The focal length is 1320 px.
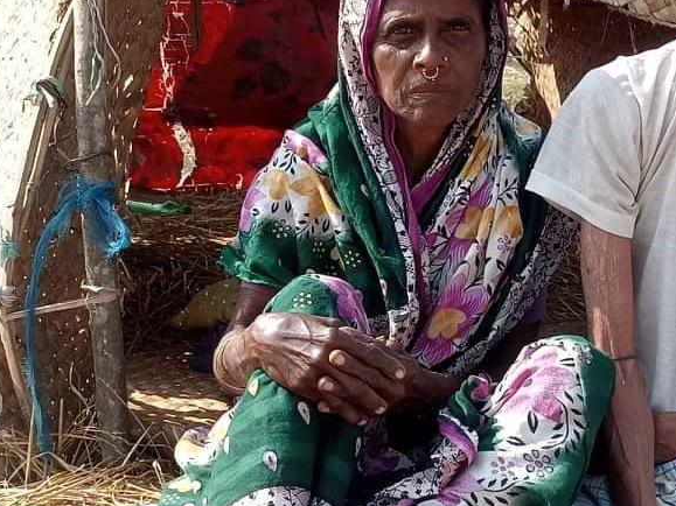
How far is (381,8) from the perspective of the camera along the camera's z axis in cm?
243

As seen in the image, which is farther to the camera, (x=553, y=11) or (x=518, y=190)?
(x=553, y=11)

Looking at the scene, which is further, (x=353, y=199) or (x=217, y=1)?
(x=217, y=1)

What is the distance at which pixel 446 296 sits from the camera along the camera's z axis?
2539mm

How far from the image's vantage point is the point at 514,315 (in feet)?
8.57

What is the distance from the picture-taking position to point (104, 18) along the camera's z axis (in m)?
3.04

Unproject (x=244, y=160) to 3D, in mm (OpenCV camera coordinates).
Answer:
(-353, -359, 5144)

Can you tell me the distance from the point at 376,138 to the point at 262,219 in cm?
27

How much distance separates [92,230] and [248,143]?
6.90ft

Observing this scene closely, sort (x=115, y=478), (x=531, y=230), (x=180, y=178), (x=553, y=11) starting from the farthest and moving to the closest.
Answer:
(x=180, y=178) > (x=553, y=11) > (x=115, y=478) > (x=531, y=230)

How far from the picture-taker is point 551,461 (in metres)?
2.24

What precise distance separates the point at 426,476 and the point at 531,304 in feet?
1.68

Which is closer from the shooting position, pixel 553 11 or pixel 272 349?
pixel 272 349

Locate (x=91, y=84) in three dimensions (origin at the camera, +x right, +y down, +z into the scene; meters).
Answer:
(-0.54, -0.38, 3.00)

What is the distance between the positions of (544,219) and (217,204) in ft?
8.31

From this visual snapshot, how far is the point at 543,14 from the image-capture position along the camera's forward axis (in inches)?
141

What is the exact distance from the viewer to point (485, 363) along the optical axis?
2624mm

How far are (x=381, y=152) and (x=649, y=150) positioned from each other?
51 cm

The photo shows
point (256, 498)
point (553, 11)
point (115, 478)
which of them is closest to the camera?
point (256, 498)

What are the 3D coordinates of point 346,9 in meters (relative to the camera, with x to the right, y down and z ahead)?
(0.02, -0.47, 2.54)

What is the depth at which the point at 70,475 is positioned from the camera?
10.2 ft

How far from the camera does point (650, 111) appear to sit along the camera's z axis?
92.6 inches

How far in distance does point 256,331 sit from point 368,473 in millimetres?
380
